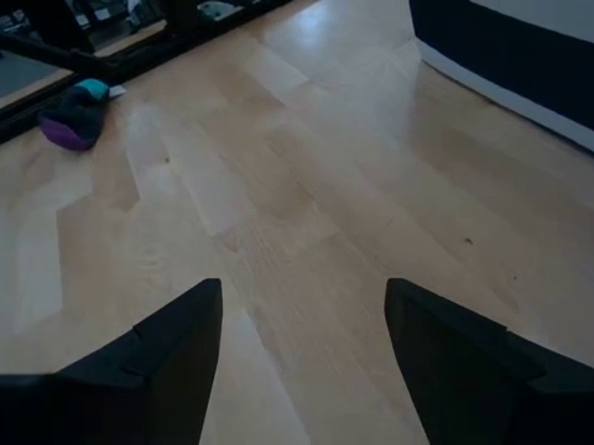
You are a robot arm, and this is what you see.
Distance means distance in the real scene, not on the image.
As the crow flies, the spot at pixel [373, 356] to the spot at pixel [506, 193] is 5.9 in.
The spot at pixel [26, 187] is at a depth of 17.5 in.
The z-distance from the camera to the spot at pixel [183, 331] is 2.8 in.
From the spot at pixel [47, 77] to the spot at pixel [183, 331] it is 29.3 in.
